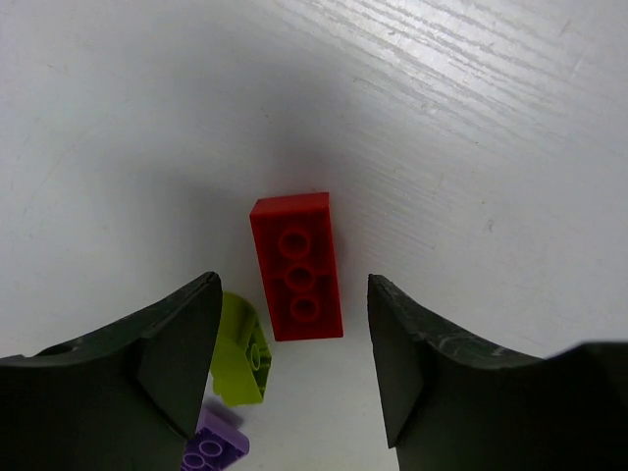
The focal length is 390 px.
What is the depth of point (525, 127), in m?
0.15
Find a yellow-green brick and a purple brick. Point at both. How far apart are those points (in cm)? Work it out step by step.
Yellow-green brick: at (240, 348), depth ≈ 17.2 cm
Purple brick: at (213, 445), depth ≈ 21.8 cm
Difference in the image plane ≈ 7.3 cm
Depth difference = 21.8 − 17.2 = 4.6 cm
Straight-line distance = √(difference in the image plane² + depth difference²) = √(7.3² + 4.6²) = 8.6 cm
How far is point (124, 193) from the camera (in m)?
0.18
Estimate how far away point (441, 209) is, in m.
0.17
